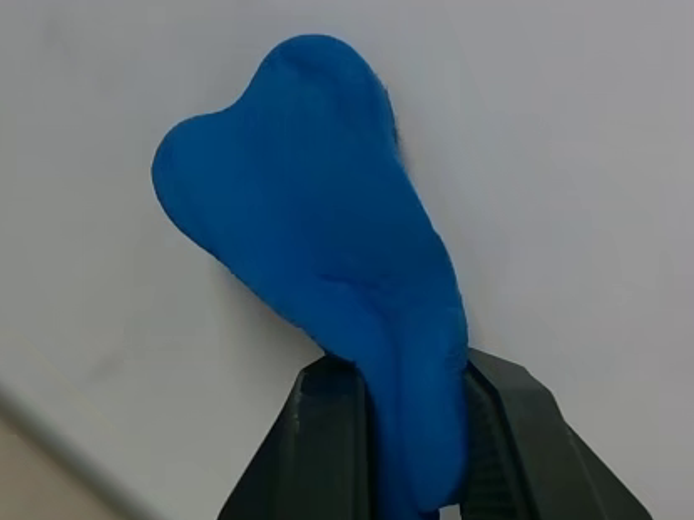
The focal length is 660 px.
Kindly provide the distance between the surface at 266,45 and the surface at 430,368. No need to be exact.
Roughly 6 cm.
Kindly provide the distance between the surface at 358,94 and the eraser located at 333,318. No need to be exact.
Roughly 3 cm.
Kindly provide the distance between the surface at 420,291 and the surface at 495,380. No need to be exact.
Roughly 2 cm.
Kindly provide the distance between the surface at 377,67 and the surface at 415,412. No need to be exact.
Roughly 6 cm.
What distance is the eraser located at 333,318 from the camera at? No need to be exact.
The eraser located at 333,318 sits about 9 cm away.
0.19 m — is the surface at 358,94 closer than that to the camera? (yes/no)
Yes.
